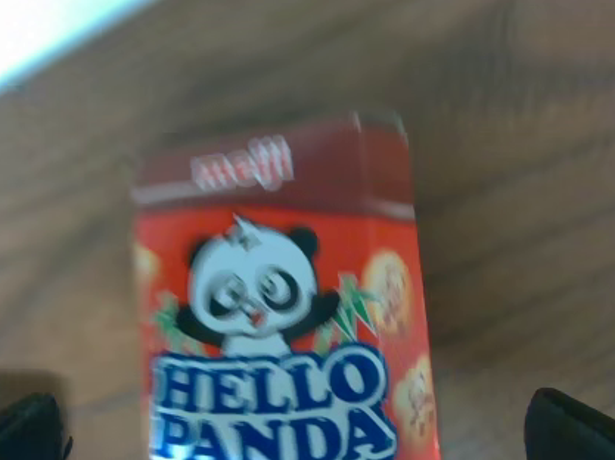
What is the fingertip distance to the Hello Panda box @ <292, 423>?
1.3 centimetres
